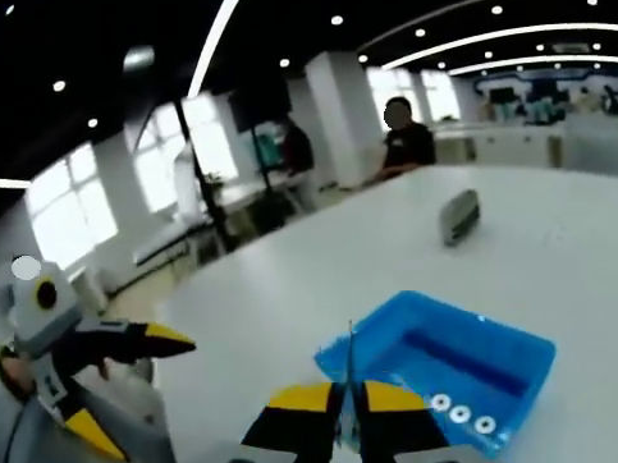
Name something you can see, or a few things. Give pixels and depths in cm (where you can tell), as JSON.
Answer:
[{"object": "tweezers", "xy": [349, 363]}, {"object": "blue container", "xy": [515, 358], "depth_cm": 15.4}]

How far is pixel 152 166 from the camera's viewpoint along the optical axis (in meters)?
3.483

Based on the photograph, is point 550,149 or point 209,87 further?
point 209,87

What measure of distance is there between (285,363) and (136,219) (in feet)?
13.443

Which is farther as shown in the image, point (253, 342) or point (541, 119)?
point (541, 119)

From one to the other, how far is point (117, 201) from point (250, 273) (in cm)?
390.1

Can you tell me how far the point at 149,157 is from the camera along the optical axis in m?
3.442

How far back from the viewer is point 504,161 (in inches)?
78.18

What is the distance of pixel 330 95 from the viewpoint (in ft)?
11.783

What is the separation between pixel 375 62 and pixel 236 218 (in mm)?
4101

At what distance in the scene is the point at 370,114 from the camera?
3784 mm

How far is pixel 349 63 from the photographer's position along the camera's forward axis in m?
3.487

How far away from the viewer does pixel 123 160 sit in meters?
3.265

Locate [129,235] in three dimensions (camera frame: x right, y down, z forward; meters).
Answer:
(-2.715, 0.020, 3.433)

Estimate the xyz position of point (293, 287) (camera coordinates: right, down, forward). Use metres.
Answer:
(-0.028, 0.097, 0.468)

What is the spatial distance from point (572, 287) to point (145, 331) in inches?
18.72

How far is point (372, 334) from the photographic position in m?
0.246

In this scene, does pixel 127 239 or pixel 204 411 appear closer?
pixel 204 411
